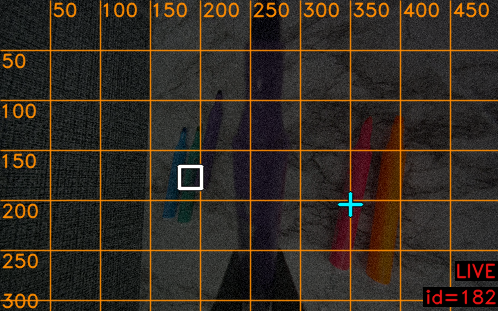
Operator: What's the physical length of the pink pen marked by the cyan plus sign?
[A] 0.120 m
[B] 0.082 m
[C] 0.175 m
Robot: A
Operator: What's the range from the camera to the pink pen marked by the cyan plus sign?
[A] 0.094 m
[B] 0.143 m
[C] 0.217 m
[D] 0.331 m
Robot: B
